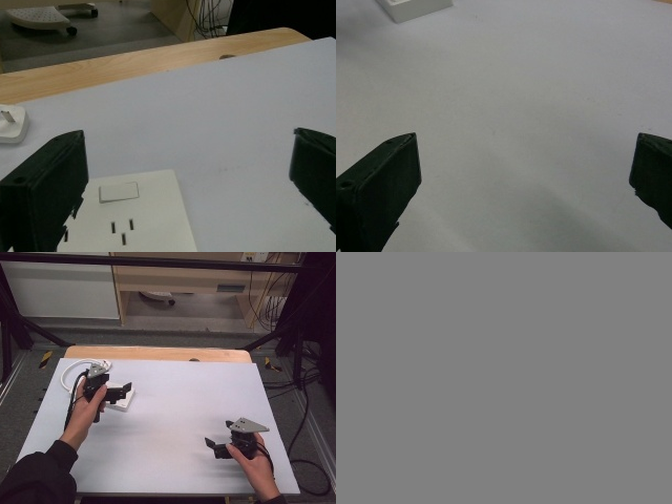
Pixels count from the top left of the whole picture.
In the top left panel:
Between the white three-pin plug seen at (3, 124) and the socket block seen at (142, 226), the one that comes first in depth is the socket block.
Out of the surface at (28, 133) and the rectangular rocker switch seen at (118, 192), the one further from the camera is the surface at (28, 133).
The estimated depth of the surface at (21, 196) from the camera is 0.06 meters.
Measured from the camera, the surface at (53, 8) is 1.56 meters away.
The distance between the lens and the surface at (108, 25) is 1.77 meters.
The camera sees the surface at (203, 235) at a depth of 0.20 meters.
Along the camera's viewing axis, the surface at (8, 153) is 0.22 meters out.
